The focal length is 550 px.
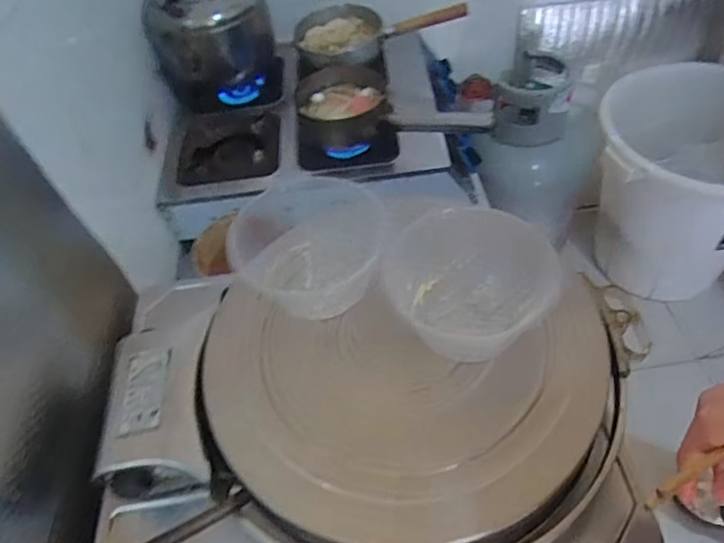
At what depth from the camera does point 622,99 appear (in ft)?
4.55

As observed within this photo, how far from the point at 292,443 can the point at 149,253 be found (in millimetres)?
706

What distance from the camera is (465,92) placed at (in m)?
1.30

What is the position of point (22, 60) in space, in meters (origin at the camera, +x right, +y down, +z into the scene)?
(-0.548, -0.342, 0.924)

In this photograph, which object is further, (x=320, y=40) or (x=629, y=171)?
(x=629, y=171)

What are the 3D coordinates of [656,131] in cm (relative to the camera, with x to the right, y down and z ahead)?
(74.0, -35.1, 134.8)

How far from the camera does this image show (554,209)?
140.4 centimetres

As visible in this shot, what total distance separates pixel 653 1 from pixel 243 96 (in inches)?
40.05

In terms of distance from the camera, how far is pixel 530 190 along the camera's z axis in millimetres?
1362

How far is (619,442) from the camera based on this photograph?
0.54 metres

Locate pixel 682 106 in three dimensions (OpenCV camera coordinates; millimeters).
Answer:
(811, -417, 1354)

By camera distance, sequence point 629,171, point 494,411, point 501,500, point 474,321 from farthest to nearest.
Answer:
point 629,171, point 474,321, point 494,411, point 501,500

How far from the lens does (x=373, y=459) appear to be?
19.61 inches

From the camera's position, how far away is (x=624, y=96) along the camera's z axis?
1.39m

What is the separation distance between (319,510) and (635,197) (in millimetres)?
1171

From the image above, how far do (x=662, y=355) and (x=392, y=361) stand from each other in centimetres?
116.9

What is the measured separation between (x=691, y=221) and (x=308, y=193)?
1.01 meters

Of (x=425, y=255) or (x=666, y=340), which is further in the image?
(x=666, y=340)

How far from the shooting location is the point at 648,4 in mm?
1315

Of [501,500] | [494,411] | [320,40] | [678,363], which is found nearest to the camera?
[501,500]

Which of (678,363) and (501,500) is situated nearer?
(501,500)

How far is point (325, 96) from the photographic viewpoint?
99.0 cm

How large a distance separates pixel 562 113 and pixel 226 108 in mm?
737
